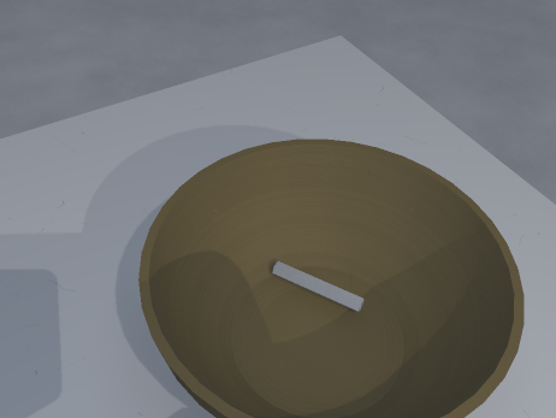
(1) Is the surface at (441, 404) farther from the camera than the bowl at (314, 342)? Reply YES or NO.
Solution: NO.
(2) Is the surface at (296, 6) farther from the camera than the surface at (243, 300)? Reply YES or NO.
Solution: YES.
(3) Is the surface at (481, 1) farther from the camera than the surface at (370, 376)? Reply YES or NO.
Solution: YES.
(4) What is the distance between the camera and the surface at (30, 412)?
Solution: 0.201 meters.
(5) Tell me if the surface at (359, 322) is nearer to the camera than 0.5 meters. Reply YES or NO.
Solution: YES.
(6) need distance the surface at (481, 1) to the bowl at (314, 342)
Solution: 0.310 meters.
